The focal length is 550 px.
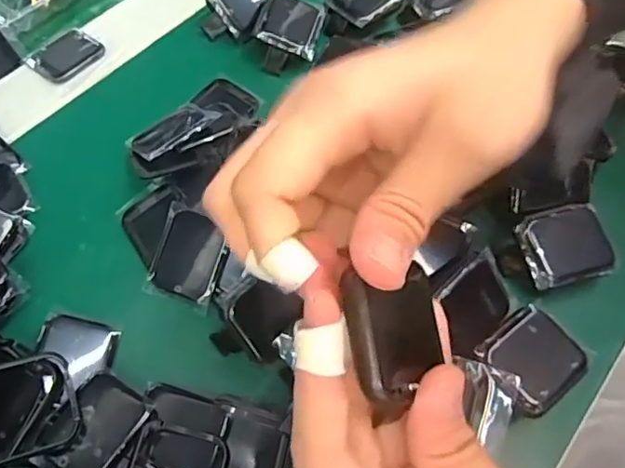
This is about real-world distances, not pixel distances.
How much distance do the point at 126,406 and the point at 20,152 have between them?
150 mm

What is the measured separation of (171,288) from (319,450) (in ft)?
0.437

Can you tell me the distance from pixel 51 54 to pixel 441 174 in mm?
254

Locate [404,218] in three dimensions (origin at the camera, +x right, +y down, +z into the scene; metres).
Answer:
(0.026, -0.005, 0.164)

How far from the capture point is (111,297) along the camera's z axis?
0.246 metres

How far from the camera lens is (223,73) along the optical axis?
0.324 meters

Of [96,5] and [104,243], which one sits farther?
[96,5]

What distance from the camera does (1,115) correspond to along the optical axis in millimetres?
287

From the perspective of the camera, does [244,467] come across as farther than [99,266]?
No

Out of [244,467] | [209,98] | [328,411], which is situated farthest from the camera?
[209,98]

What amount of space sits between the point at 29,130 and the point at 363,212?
214 millimetres

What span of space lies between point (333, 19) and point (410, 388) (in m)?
0.260

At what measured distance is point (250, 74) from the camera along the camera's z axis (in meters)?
0.328

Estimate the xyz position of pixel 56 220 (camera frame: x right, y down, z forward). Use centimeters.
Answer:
(-12.8, -0.7, 26.3)

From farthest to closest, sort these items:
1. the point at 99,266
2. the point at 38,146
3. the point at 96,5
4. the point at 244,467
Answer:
the point at 96,5 > the point at 38,146 > the point at 99,266 > the point at 244,467

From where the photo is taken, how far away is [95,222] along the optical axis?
267 mm

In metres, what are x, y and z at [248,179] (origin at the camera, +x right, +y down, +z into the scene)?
(-0.019, -0.016, 0.161)

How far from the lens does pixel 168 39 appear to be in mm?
333

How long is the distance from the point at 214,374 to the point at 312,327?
0.106 metres

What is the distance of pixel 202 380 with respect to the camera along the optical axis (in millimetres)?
235

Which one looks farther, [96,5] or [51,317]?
[96,5]

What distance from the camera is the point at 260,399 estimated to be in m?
0.236

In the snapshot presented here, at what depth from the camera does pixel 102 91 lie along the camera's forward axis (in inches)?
11.97
